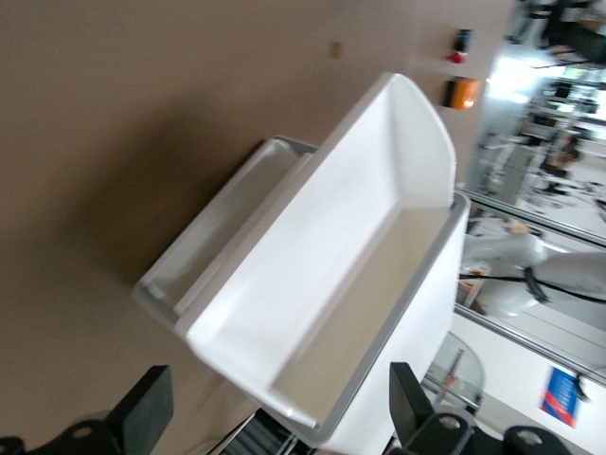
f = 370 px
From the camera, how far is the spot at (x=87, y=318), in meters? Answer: Approximately 0.400 meters.
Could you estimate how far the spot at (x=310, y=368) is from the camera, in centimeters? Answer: Approximately 34.6 centimeters.
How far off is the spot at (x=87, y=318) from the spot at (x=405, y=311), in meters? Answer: Approximately 0.338 meters.
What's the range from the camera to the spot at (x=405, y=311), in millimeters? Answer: Approximately 331 millimeters.
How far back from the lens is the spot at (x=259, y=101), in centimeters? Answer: Approximately 48.0 centimeters.
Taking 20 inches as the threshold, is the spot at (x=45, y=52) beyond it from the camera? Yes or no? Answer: No.
